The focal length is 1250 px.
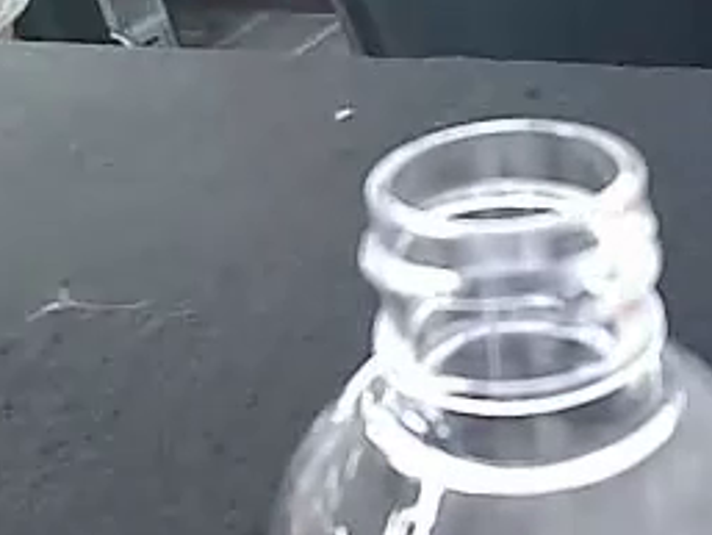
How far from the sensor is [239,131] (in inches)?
19.23

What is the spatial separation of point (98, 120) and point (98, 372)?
17.3 centimetres

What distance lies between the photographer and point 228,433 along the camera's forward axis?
1.128 ft

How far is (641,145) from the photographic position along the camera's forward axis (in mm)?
409

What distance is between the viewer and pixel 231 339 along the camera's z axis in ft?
1.24

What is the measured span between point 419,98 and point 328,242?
0.09 m

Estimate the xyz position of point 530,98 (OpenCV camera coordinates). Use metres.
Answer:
(0.063, -0.060, 0.452)

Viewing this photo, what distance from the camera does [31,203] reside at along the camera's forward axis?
481mm

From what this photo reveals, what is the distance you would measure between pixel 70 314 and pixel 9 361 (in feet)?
0.08

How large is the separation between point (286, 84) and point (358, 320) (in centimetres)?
16.7

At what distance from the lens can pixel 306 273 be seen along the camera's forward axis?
39.8cm

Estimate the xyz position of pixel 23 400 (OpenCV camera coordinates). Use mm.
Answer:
(-97, 39, 379)

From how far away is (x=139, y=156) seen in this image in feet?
1.61

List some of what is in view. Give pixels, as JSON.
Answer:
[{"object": "upright open bottle", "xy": [511, 361]}]

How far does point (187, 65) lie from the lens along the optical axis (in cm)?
55.1
